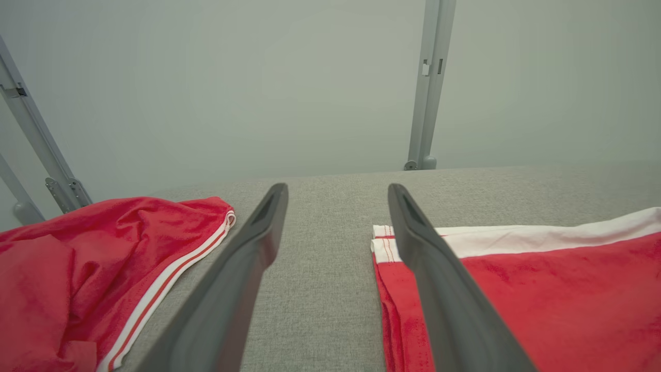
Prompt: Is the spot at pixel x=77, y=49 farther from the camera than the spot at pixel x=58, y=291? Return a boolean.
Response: true

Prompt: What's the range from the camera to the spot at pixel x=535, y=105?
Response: 25.8 inches

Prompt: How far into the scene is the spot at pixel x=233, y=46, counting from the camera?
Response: 22.2 inches

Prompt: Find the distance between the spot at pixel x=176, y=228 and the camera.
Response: 10.3 inches

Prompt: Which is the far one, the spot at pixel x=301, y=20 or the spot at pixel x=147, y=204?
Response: the spot at pixel x=301, y=20

